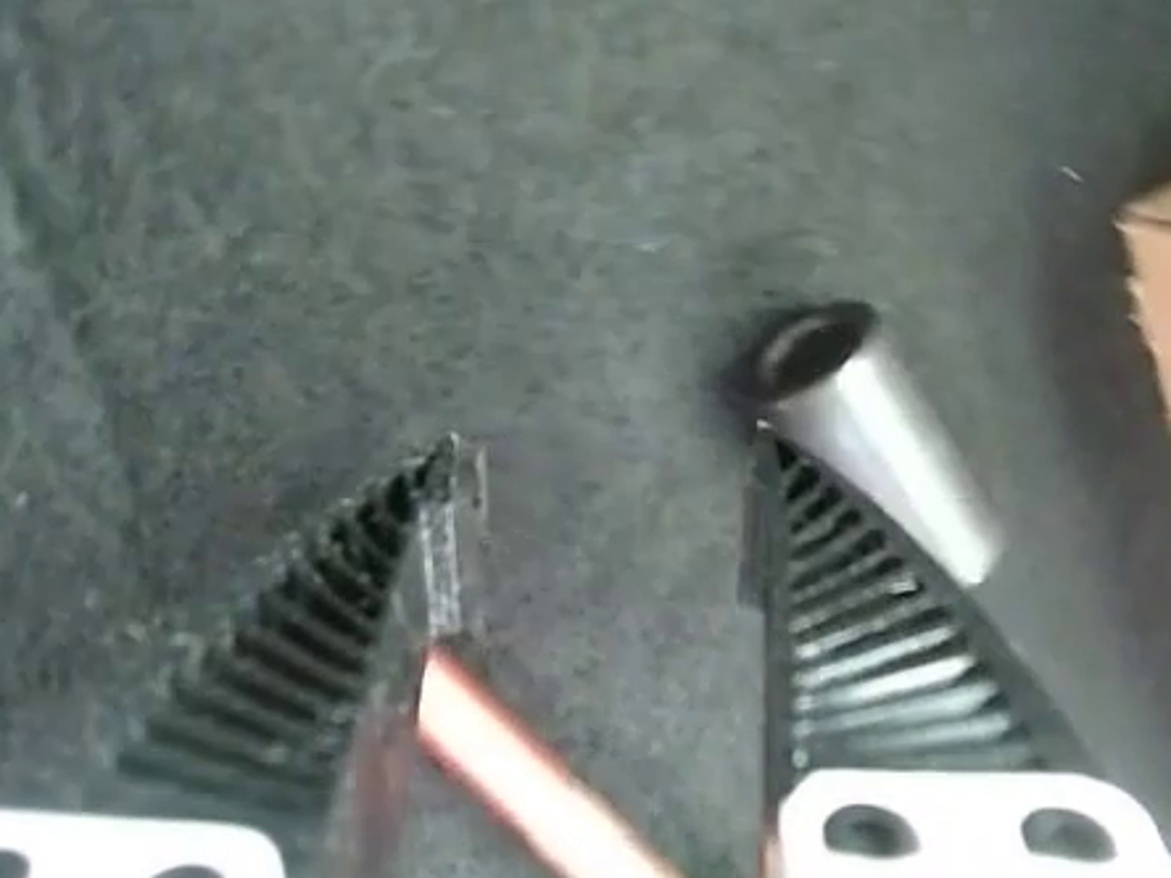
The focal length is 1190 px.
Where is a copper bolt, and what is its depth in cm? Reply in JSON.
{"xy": [515, 789], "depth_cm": 15.6}
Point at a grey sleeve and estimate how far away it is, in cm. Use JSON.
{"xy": [863, 425], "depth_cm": 14.3}
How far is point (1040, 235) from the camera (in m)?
0.174
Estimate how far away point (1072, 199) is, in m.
0.175
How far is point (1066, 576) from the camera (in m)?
0.187
